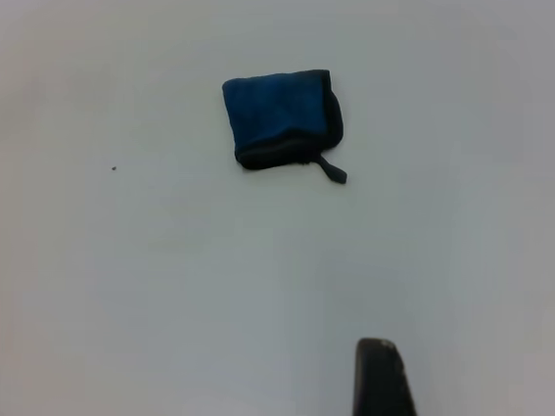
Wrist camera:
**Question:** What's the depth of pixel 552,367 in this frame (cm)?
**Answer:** The depth is 46.3 centimeters.

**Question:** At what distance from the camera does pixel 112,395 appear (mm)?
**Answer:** Approximately 464 millimeters.

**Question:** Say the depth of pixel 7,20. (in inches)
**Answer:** 27.8 inches from the camera.

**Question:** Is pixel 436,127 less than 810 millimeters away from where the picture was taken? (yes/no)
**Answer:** yes

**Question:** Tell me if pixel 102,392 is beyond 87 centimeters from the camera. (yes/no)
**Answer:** no

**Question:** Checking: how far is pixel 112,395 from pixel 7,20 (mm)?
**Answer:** It comes to 480 millimeters.

